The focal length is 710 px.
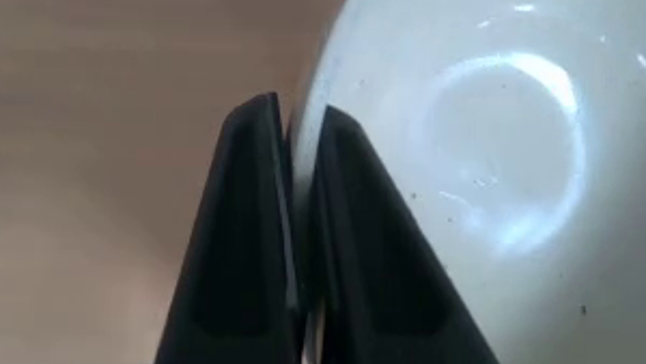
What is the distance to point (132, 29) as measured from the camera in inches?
7.14

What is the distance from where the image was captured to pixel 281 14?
199 mm

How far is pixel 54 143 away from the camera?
166mm

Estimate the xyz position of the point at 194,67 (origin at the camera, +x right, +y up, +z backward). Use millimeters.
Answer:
(-34, 31, -185)

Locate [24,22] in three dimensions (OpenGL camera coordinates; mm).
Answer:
(-76, 41, -171)

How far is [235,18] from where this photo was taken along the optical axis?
0.19 meters

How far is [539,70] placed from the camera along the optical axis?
171 millimetres

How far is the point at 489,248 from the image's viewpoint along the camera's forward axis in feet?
0.57

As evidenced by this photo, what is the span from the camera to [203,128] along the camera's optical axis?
0.596 feet

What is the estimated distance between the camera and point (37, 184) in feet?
0.54

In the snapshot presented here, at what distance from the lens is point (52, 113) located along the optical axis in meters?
0.17

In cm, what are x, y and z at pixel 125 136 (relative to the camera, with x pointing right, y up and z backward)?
(-5.0, 1.2, -17.3)
